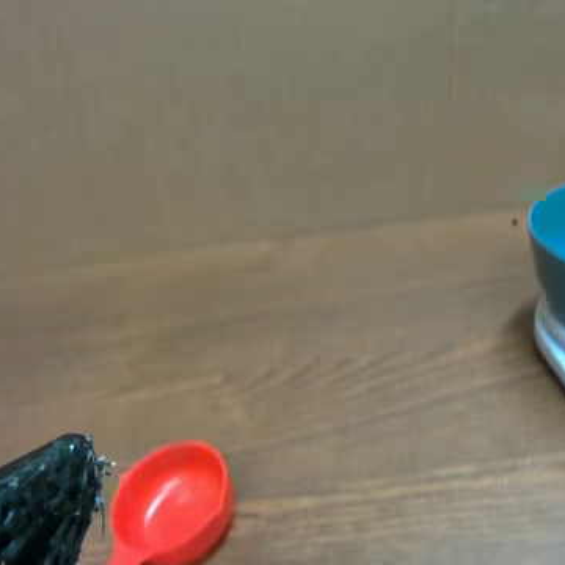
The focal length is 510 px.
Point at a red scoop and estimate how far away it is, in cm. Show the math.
Location: (170, 501)
Edges: (113, 502), (233, 502)
Apparent span = 233 − 113 = 120 px
Actual span ≈ 6.5 cm
Distance from the camera = focal length × actual span / apparent span = 510 × 6.5 / 120 = 27.6 cm
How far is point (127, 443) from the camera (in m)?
0.35
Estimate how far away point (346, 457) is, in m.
0.32
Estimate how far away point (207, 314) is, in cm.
48.2
